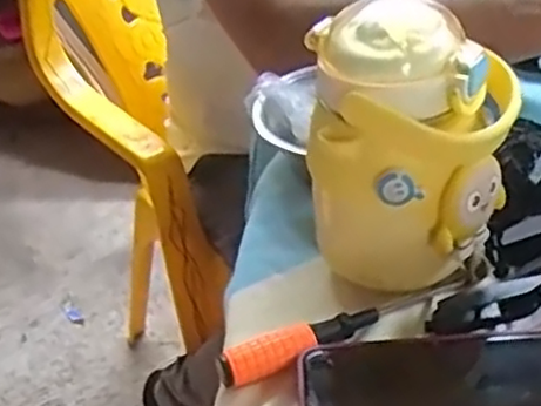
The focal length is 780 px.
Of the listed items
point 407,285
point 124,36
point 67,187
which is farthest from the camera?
point 67,187

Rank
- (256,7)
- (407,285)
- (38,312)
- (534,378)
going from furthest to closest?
(38,312) → (256,7) → (407,285) → (534,378)

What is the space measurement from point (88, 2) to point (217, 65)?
41.6 cm

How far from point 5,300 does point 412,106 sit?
1.57 m

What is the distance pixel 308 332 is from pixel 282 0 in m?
0.42

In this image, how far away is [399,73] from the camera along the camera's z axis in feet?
1.33

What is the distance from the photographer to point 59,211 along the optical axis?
2.11 metres

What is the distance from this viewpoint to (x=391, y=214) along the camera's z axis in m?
0.44

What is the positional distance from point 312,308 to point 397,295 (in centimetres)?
5.5

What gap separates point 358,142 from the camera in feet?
1.34

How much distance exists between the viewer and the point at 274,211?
57.0cm

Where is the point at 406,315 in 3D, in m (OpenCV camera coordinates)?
(0.082, 0.067, 0.463)

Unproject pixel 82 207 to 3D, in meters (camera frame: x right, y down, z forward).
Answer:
(-0.492, 0.012, 2.086)

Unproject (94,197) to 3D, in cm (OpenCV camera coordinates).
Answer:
(-47.3, -1.3, 213.8)

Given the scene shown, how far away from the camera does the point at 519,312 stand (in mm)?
444

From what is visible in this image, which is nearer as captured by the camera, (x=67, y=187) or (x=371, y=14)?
(x=371, y=14)

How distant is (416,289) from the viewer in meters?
0.47

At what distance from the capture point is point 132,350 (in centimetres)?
164.4

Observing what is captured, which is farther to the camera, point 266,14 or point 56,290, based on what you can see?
point 56,290

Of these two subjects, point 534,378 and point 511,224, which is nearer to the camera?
point 534,378

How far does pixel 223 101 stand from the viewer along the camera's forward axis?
1.07m

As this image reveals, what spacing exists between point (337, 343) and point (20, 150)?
7.069ft

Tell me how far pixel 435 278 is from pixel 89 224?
63.42 inches
